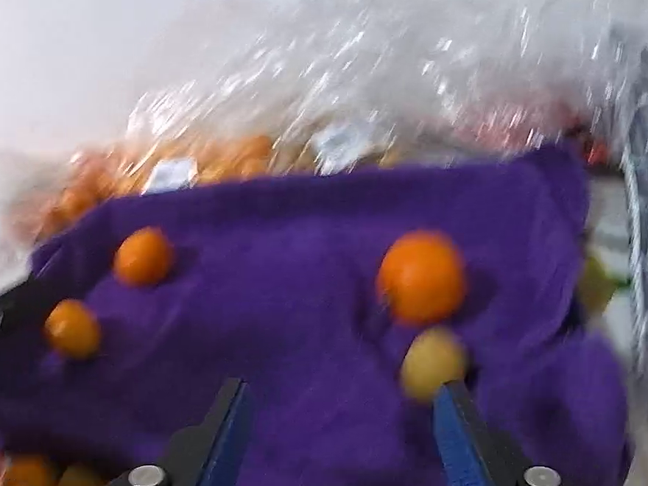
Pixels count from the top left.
If paint floods the photo upward from the bottom, does the small round yellow-brown fruit seen at 438,359 stay clear of it longer than the orange seen at 422,269?
=> no
To push the small round yellow-brown fruit seen at 438,359 off the nearer of the photo's left and right edges, which side of it do I poke, left or right?
=> left
